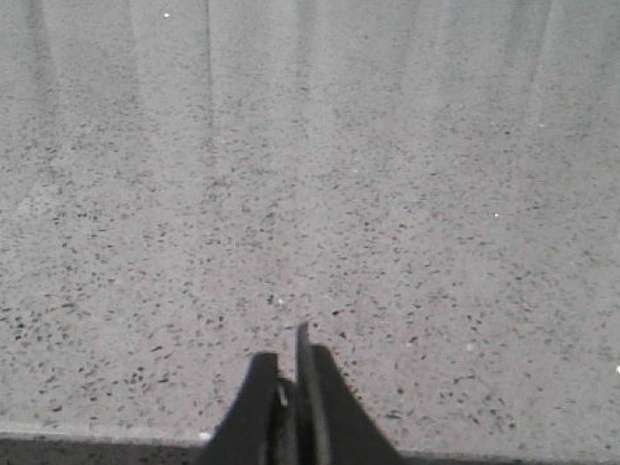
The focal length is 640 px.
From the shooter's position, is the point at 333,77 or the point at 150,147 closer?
the point at 150,147

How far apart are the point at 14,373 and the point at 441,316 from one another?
0.141 m

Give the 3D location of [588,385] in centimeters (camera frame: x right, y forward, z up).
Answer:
(8.6, 20.6, -4.7)

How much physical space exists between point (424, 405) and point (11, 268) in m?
0.157

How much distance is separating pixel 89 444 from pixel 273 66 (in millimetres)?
317

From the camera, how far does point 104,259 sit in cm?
24.4

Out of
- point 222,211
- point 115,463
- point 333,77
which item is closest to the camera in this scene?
point 115,463

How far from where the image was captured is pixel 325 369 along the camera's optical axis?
0.104 m

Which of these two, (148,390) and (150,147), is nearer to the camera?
(148,390)

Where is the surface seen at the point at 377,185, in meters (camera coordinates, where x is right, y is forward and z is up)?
(0.032, 0.306, 0.023)

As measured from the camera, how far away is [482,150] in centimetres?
34.4

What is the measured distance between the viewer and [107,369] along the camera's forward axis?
0.647 ft

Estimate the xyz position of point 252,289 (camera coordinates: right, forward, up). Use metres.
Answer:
(-0.021, 0.235, -0.021)

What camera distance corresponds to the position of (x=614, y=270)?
0.258 metres

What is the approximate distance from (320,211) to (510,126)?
0.496 ft

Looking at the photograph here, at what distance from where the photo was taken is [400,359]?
210mm

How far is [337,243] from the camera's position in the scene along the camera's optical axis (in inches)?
10.32

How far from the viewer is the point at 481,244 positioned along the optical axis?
0.269 metres

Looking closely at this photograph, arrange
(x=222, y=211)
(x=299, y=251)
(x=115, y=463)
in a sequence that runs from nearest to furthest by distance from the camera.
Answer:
(x=115, y=463) < (x=299, y=251) < (x=222, y=211)

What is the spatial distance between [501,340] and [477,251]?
0.053 m

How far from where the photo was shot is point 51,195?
282mm

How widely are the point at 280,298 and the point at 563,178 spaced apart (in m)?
0.170

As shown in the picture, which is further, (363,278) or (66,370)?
(363,278)
